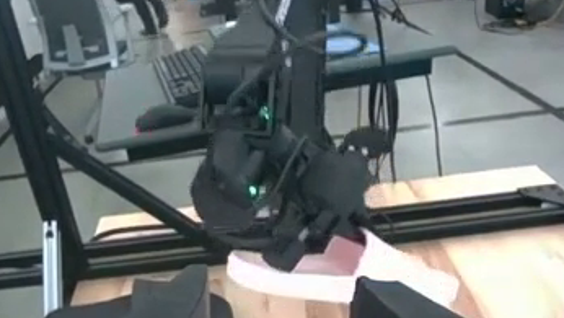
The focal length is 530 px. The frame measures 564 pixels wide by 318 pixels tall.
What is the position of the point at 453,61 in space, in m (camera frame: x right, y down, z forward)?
(1.350, -0.769, 4.412)

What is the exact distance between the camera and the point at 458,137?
313.2cm

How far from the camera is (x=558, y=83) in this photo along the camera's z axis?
12.222ft

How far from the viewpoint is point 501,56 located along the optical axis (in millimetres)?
4419

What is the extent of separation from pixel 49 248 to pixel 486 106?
323.0cm

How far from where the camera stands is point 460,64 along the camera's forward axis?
14.122 ft

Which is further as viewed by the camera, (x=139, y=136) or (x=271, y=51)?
(x=139, y=136)

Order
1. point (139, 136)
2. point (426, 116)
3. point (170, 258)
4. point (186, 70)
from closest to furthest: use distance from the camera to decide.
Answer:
point (170, 258)
point (139, 136)
point (186, 70)
point (426, 116)

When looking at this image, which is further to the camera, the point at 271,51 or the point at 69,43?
the point at 69,43

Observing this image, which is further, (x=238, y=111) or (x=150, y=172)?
(x=150, y=172)

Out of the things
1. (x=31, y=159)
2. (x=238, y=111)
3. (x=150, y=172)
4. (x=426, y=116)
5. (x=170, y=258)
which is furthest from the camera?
(x=426, y=116)

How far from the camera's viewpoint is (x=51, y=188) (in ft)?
2.257

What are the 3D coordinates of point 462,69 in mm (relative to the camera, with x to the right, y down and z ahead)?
(1341, -667, 4183)

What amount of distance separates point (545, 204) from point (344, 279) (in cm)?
42.6

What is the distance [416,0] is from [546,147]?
347.7 cm

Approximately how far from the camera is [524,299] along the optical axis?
0.662 meters

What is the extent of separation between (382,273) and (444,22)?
5.317 metres

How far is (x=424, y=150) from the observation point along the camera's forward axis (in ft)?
9.831

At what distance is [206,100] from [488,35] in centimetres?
500.9

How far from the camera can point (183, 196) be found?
2.742 m

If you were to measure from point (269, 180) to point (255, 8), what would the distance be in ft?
0.578

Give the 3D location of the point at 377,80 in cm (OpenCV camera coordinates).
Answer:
(20.2, -16.7, 118.4)

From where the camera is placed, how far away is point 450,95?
3715mm
